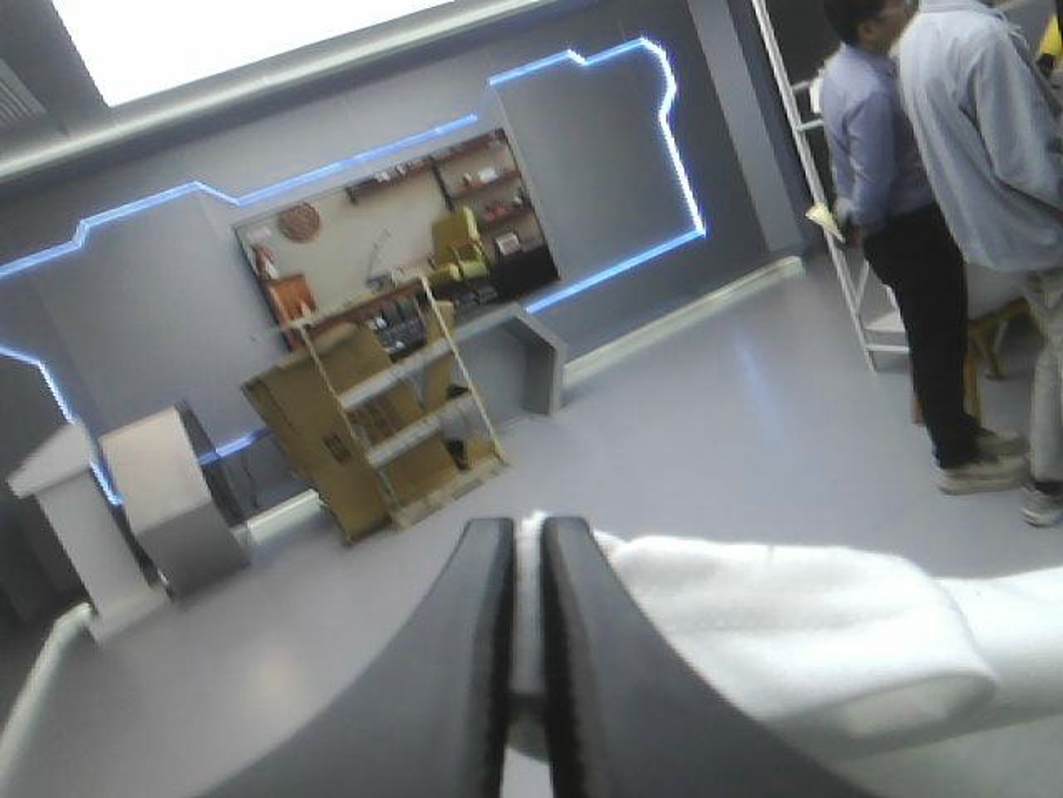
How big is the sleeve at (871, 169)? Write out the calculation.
Physical size ≈ 36.6 cm
Edges: (870, 95), (873, 230)
Size in the image = √((873 - 870)² + (230 - 95)²) = 135 px
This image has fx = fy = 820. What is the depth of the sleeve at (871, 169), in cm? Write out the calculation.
Distance from the camera = focal length · physical size / size in the image = 820 · 36.6 / 135 = 222.3 cm
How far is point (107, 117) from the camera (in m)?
4.716
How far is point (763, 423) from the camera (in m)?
3.802
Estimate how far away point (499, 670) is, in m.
0.091
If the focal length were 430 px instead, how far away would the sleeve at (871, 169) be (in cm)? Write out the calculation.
Distance from the camera = focal length · physical size / size in the image = 430 · 36.6 / 135 = 116.6 cm
